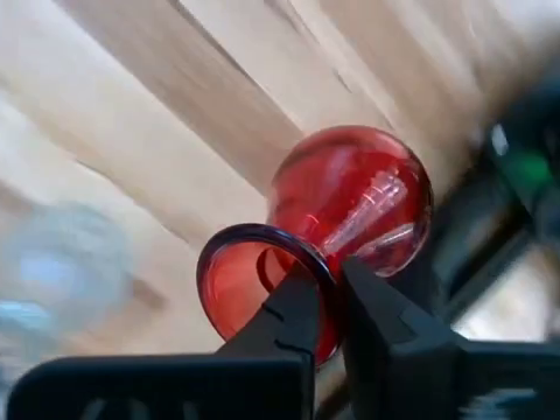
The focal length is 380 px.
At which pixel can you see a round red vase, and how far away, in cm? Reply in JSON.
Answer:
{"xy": [358, 198], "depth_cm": 12.0}

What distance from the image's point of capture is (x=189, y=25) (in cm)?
19.8

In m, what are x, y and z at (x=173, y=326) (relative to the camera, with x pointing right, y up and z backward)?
(-0.069, -0.075, -0.245)

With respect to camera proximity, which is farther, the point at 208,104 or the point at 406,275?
the point at 406,275

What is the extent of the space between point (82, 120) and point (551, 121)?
271 mm

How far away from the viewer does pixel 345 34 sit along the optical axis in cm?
21.6

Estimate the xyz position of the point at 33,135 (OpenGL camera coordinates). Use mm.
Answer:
(-127, 38, -197)

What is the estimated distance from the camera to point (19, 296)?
21.9cm

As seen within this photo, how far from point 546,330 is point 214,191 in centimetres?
30.4

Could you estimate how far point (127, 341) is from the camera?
0.790 feet

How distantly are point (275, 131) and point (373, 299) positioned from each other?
16.2cm

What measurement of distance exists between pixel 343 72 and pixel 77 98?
14.6 cm

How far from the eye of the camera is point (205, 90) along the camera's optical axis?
209mm

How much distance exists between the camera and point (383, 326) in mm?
65

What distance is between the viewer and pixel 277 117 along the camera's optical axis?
0.725 feet

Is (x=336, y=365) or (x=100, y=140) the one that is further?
(x=336, y=365)

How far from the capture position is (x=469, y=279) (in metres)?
0.26

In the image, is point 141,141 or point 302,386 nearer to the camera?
point 302,386
